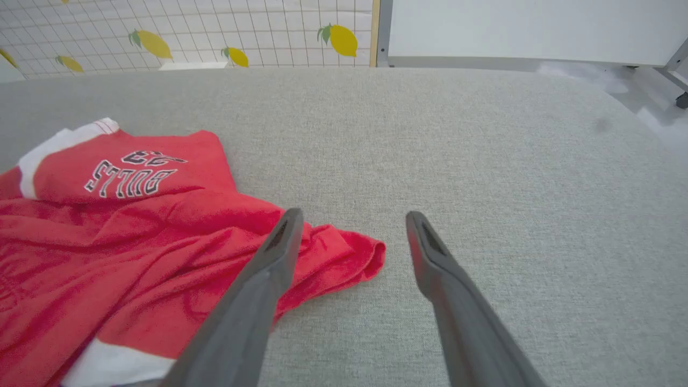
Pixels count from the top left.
[INFO] farther of the surface at (331,91) and the surface at (580,272): surface at (331,91)
[INFO] more remote of the surface at (415,34) and the surface at (564,206): surface at (415,34)
[INFO] the surface at (265,169) camera depth (centimetres): 23
[INFO] point-to-point distance the surface at (564,206)–the surface at (415,34) (centimetres): 91
